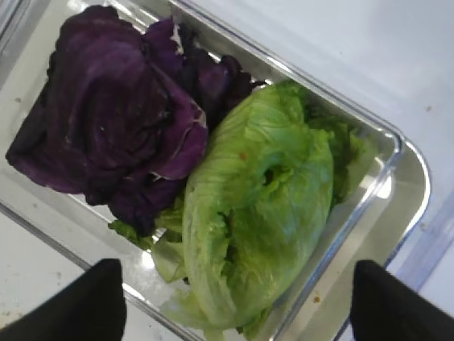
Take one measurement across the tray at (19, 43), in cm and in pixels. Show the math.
Physical span ~ 16.6 cm
Opposite edges: (79, 264), (240, 35)
Span in the image = sqrt((240 - 79)**2 + (264 - 35)**2) = 280 px
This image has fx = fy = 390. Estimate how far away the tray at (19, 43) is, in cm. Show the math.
Distance from the camera = focal length * physical span / span in the image = 390 * 16.6 / 280 = 23.1 cm
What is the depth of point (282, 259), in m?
0.193
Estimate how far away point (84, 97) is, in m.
0.193
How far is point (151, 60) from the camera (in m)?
0.191
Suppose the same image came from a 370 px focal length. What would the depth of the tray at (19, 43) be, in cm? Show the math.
Distance from the camera = focal length * physical span / span in the image = 370 * 16.6 / 280 = 21.9 cm
